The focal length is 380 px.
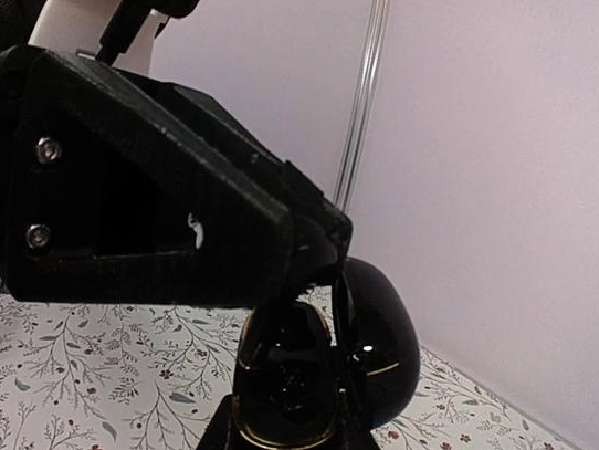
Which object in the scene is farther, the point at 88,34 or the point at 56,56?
the point at 88,34

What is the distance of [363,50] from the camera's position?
0.82m

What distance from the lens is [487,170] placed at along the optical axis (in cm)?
60.7

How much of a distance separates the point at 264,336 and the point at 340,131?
81.7 cm

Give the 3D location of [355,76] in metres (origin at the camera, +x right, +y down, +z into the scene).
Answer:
(0.134, -0.348, 0.836)

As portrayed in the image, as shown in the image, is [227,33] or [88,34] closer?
[88,34]

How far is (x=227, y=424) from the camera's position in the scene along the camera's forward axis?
7.7 cm

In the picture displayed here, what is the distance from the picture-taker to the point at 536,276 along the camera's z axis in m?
0.53

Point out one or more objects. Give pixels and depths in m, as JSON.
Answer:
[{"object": "charging case", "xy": [280, 389], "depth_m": 0.080}]

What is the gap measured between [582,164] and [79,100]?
63.1 centimetres

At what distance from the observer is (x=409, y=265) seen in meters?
0.74

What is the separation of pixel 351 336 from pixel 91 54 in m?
0.12

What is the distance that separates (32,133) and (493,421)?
0.62 m

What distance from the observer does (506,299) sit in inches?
22.29

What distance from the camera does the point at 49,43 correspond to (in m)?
0.09

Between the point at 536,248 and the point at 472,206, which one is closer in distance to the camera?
the point at 536,248

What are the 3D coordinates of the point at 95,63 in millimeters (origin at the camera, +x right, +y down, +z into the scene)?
(-48, -38, 74)

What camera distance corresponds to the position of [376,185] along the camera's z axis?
2.722ft
